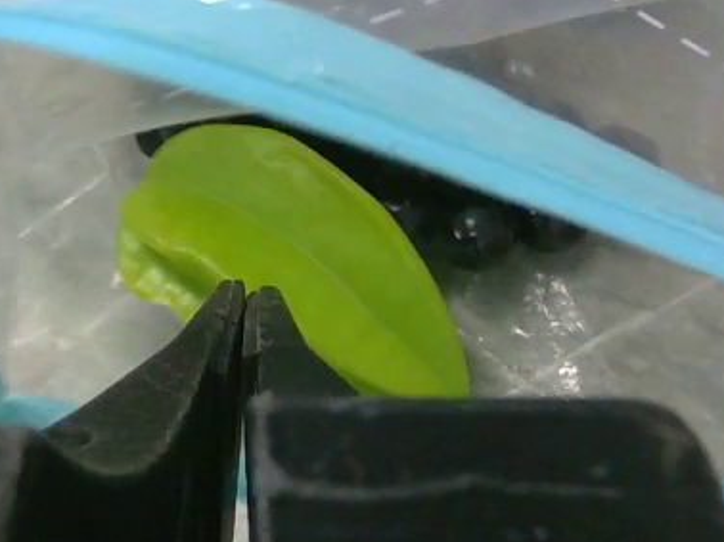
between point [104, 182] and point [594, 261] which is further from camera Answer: point [104, 182]
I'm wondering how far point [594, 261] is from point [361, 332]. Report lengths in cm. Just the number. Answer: 6
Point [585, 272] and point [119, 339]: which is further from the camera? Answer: point [119, 339]
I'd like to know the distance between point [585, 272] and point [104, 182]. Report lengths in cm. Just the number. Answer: 16
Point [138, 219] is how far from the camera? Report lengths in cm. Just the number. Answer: 19
